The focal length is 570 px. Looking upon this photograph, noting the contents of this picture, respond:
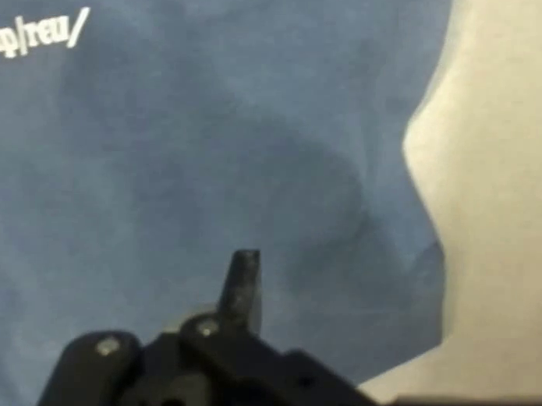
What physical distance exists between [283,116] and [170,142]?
43mm

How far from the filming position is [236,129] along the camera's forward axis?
8.43 inches

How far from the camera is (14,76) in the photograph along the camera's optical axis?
21.7 cm

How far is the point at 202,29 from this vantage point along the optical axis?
0.663 ft

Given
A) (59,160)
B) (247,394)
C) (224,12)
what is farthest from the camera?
(59,160)

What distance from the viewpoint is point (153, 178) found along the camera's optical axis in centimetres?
22.0

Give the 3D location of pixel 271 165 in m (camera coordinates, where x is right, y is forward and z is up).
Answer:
(0.000, 0.217, 0.014)

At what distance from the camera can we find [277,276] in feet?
0.735

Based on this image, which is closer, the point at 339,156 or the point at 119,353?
the point at 119,353

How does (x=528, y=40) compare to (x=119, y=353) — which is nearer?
(x=119, y=353)

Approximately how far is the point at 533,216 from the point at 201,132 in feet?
0.452

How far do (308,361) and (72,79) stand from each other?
0.158 metres

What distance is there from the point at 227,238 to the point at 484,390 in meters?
0.135

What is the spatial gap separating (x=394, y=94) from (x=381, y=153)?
0.89 inches

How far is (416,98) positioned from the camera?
0.216 metres

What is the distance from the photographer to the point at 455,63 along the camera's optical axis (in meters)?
0.215

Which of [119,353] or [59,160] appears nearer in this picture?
[119,353]

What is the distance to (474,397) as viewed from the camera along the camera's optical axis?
0.253 meters

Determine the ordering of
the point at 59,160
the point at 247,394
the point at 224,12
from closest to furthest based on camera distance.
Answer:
the point at 247,394 < the point at 224,12 < the point at 59,160

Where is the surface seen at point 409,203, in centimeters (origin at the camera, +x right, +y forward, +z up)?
(5.5, 22.4, 0.0)

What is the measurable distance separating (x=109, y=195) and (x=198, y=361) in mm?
126

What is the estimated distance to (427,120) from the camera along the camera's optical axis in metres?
0.222

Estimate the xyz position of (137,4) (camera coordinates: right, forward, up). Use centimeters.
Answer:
(-4.6, 19.9, 6.9)
